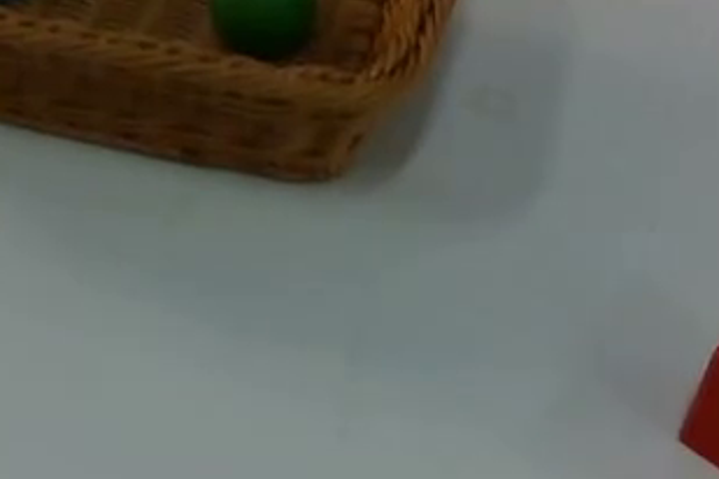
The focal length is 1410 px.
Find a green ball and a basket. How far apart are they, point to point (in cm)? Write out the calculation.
Green ball: pixel (264, 1), depth ≈ 57.9 cm
Basket: pixel (108, 59), depth ≈ 52.4 cm
Offset across the image ≈ 7.1 cm
Depth offset = 57.9 - 52.4 = 5.5 cm
Distance = √(offset across the image² + depth offset²) = √(7.1² + 5.5²) = 9.0 cm
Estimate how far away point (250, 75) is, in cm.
51.0
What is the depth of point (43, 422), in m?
0.495
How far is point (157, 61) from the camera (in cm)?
51.8
